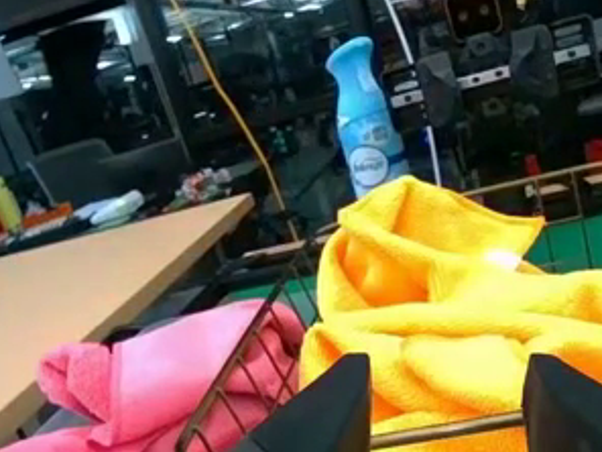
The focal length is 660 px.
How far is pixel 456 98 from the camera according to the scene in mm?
526

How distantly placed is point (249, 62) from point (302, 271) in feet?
9.245

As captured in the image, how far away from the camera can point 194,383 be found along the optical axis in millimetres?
396

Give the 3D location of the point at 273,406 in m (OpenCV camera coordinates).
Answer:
(-0.016, 0.106, 0.385)

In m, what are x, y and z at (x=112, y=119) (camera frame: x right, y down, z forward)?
(-0.951, -0.539, 3.536)

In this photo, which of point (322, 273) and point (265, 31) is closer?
point (322, 273)

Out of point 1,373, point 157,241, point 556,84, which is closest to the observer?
point 556,84

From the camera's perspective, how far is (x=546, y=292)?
0.945 feet

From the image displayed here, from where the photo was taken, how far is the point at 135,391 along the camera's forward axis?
1.273ft

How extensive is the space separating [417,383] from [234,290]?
1.932 ft

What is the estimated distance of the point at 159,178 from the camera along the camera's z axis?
244.3 cm

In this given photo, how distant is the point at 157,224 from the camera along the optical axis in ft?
4.380

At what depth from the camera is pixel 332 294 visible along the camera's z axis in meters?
0.327

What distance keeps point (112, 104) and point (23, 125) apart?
0.481m

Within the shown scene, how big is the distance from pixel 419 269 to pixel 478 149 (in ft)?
1.394

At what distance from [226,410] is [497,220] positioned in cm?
19.2

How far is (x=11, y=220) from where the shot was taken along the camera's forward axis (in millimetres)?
2719

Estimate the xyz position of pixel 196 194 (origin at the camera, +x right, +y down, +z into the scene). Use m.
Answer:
(-0.324, -0.096, 2.137)

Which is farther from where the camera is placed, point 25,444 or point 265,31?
point 265,31

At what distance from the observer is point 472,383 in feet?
0.755

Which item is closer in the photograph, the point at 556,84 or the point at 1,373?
the point at 556,84

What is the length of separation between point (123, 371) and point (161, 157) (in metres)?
2.104

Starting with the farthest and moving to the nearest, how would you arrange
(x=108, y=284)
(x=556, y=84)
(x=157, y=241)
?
(x=157, y=241), (x=108, y=284), (x=556, y=84)
